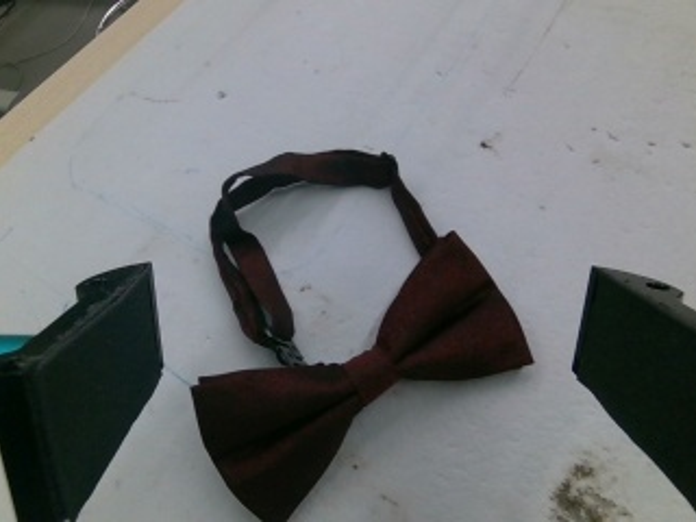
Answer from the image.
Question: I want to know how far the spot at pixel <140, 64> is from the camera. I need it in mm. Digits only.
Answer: 306

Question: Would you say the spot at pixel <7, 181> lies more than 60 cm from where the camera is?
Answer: no

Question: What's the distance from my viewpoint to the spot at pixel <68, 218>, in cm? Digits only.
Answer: 24.8

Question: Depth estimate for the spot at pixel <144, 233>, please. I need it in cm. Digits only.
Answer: 23.7

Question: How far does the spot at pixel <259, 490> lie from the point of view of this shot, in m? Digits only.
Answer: 0.160

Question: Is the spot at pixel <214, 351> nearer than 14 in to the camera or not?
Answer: yes

